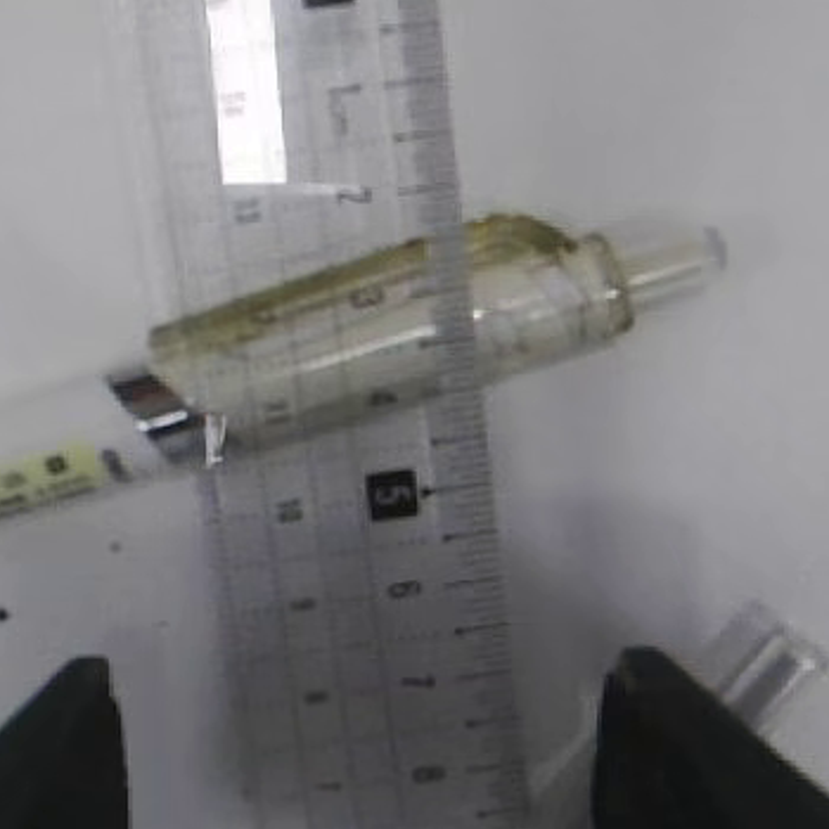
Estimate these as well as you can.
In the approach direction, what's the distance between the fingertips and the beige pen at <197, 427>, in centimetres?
0.9 centimetres
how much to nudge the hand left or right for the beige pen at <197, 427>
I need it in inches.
left by 0.6 inches
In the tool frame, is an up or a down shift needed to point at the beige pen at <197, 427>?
up
